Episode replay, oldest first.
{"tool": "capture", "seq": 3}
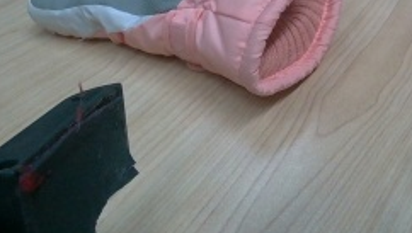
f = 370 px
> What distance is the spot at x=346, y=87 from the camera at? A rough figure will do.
17 cm
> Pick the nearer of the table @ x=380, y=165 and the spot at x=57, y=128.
the spot at x=57, y=128
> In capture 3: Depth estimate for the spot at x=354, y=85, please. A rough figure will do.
17 cm
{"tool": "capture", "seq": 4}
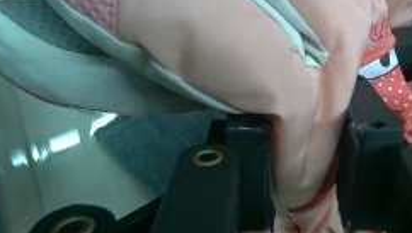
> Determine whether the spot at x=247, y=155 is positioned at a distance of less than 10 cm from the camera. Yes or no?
yes
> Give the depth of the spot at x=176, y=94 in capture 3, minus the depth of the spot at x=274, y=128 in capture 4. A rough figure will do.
11 cm
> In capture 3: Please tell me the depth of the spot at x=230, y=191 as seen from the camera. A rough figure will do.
15 cm
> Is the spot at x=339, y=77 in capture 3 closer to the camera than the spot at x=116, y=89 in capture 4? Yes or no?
no
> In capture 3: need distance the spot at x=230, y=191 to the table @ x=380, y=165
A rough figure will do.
6 cm
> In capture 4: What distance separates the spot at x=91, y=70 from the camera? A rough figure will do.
8 cm
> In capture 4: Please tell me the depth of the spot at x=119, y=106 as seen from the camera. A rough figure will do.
9 cm
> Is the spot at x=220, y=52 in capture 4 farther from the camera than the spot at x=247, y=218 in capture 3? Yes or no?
no
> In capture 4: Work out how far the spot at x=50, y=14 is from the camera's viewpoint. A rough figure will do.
8 cm
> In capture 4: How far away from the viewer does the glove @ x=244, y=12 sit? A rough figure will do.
7 cm
